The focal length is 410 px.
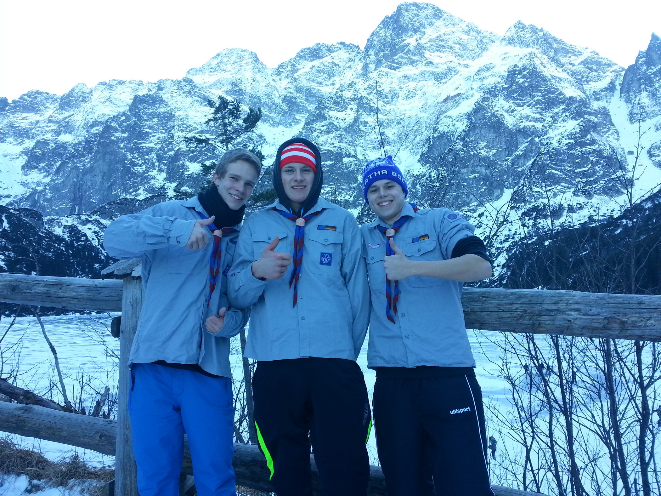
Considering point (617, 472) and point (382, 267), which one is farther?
point (617, 472)

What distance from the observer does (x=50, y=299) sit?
105 inches

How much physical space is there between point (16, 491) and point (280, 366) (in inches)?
96.4

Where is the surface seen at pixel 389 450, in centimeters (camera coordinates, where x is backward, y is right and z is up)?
(-186, 27, -91)

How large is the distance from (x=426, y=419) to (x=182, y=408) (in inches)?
45.6

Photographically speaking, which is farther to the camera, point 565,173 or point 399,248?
point 565,173

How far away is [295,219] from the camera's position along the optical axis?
6.98 feet

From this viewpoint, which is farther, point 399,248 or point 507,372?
point 507,372

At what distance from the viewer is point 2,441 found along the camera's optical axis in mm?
3207

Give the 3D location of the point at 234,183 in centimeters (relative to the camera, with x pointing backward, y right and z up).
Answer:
(-226, -53, 35)

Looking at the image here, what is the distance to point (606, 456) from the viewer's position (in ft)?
22.9

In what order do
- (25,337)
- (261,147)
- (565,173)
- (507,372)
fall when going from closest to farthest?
(507,372), (261,147), (25,337), (565,173)

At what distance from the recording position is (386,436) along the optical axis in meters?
1.88

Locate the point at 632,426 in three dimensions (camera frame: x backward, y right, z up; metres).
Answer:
(-3.74, 2.73, -1.62)

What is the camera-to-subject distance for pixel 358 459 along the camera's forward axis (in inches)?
72.2

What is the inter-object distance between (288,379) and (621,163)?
153 inches

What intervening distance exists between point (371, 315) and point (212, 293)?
0.83 m

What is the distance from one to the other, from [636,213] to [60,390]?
27.6ft

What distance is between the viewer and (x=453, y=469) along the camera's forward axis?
173 cm

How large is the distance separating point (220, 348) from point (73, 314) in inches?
980

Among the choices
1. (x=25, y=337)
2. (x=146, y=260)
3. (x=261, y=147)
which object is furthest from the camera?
(x=25, y=337)

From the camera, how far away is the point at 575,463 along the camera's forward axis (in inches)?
145

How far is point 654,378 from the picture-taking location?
11.1 ft
